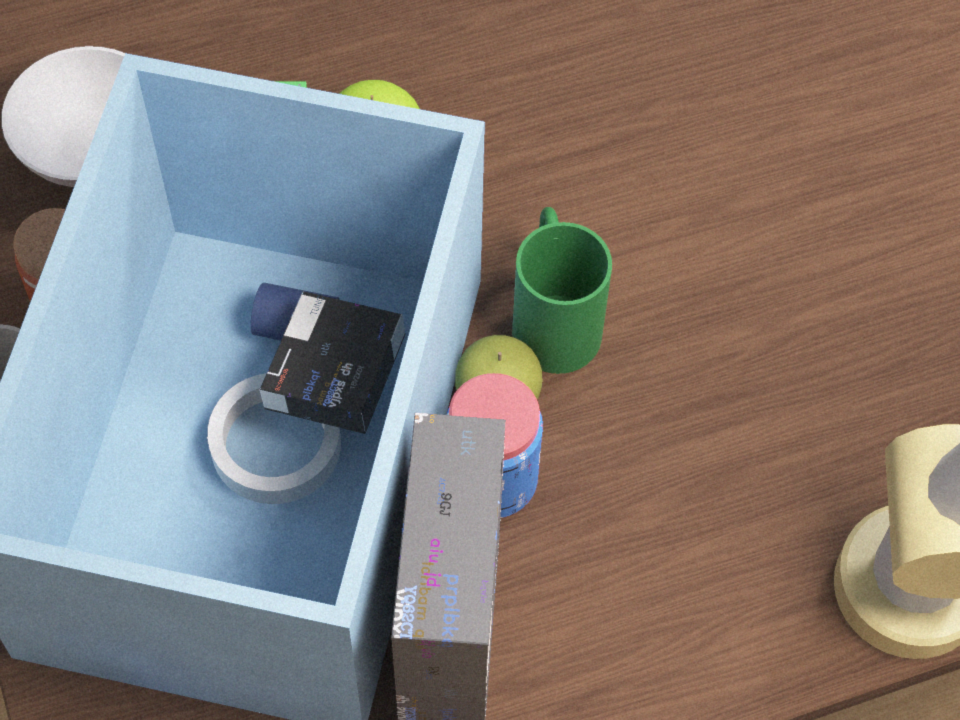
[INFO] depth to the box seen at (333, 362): 142 centimetres.
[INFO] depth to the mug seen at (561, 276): 151 centimetres.
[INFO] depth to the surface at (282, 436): 148 centimetres.
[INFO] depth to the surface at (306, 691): 131 centimetres.
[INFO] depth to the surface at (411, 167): 140 centimetres.
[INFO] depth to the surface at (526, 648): 141 centimetres.
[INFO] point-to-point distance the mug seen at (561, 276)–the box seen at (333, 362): 20 centimetres.
